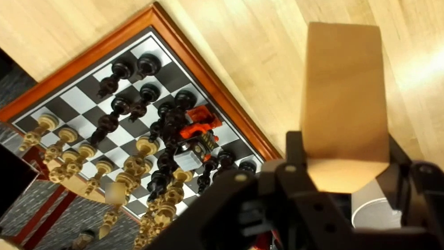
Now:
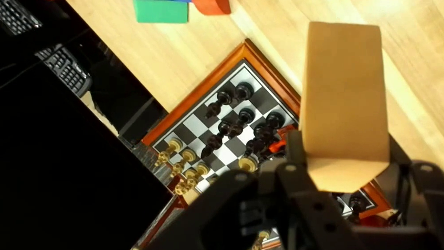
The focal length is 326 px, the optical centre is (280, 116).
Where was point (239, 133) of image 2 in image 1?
[142, 114]
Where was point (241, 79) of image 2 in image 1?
[146, 51]
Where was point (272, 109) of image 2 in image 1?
[182, 87]
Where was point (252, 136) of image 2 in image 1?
[157, 117]
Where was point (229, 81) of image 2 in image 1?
[129, 51]
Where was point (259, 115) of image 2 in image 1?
[165, 93]
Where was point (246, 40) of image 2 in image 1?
[155, 3]
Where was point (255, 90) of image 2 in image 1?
[163, 64]
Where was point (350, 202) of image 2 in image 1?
hidden
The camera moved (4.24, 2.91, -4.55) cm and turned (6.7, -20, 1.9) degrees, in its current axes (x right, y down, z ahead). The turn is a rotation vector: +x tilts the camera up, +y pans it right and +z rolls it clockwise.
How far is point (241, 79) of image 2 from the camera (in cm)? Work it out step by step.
In image 1: (146, 51)
Lens distortion: small
Without the rotation = (146, 51) rotated by (-6.7, 20, -1.9) degrees = (266, 96)
Parallax in x = 266 - 241 = 25 px
Pixels from centre = 266 - 280 = -14 px
Depth = (focal length · move right - pixels from centre · move ahead) / parallax = (326 · 4.24 - (-14) · (-4.55)) / 25 = (1382.24 - 63.7) / 25 = 1318.54 / 25 = 52.7 cm
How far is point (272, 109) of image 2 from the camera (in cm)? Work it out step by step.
In image 1: (182, 87)
Lens distortion: small
Without the rotation = (182, 87) rotated by (-6.7, 20, -1.9) degrees = (299, 127)
Parallax in x = 299 - 272 = 27 px
Pixels from centre = 299 - 280 = 19 px
Depth = (focal length · move right - pixels from centre · move ahead) / parallax = (326 · 4.24 - 19 · (-4.55)) / 27 = (1382.24 - (-86.45)) / 27 = 1468.69 / 27 = 54.4 cm
